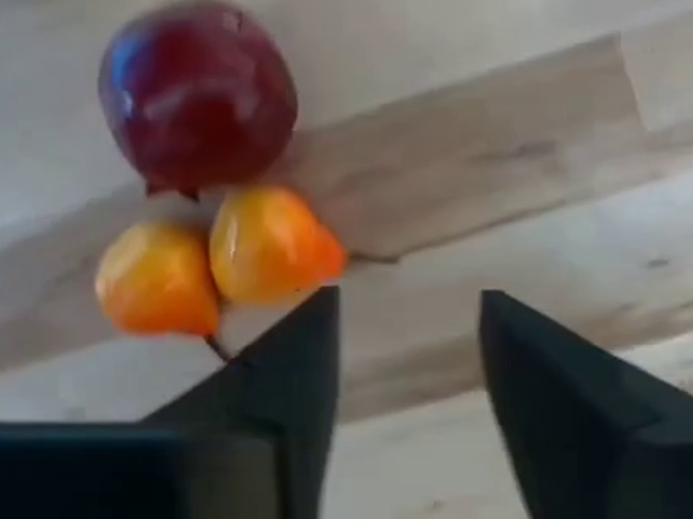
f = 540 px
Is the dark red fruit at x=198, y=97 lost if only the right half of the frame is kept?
Yes.

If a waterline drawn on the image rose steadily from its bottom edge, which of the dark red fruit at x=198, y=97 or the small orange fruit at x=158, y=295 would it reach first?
The small orange fruit.

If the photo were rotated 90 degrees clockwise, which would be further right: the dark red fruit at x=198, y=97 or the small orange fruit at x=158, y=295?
The dark red fruit.

